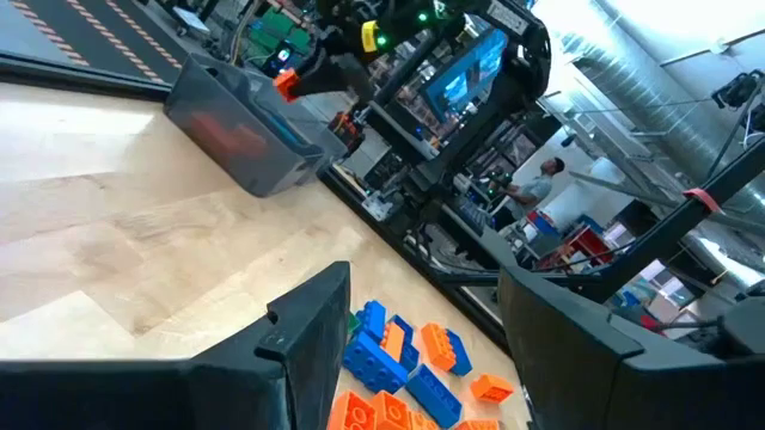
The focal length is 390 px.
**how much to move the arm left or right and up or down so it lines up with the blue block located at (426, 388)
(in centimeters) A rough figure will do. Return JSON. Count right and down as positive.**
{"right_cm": 3, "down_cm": 26}

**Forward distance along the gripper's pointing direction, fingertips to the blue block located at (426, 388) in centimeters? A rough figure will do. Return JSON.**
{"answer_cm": 24}

